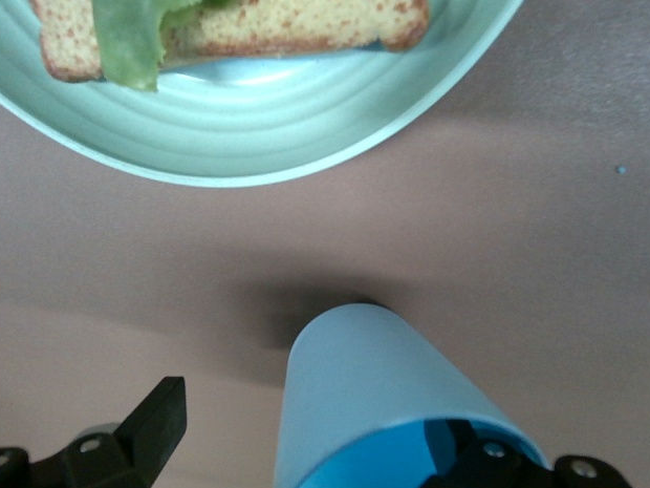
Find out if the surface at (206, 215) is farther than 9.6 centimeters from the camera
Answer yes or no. Yes
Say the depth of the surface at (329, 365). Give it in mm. About 135 millimeters
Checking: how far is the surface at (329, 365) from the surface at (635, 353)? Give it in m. About 0.134 meters
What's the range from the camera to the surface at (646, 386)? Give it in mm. About 174 millimeters
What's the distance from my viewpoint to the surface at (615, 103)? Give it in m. About 0.129 meters
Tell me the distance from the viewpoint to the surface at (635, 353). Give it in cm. About 16.7 centimeters
